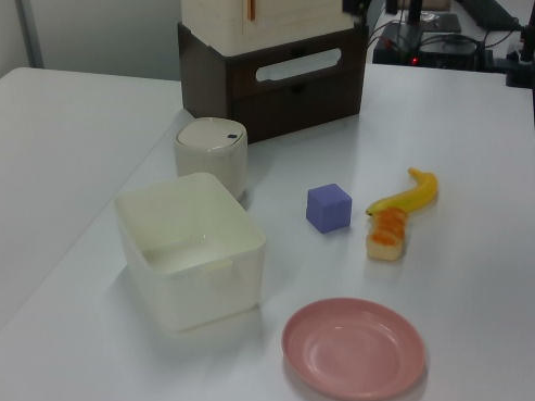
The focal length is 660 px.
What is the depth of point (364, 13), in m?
1.076
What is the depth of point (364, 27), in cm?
109.6
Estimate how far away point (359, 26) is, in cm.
109.2
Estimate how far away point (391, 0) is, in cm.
112.8
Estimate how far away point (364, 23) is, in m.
1.091
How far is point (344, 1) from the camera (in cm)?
106.5
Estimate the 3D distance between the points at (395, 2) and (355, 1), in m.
0.117
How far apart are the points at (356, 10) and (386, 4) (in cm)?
11.4
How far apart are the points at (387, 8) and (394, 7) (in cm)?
1.4
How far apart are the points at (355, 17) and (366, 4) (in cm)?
2.7
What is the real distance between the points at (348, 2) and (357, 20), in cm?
3.5
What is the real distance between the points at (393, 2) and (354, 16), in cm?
9.2
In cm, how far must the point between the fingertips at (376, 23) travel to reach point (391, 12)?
3.9
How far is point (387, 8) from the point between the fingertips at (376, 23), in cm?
4.0
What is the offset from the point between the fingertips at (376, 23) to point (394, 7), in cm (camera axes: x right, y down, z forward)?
3.2, -2.8, 0.1
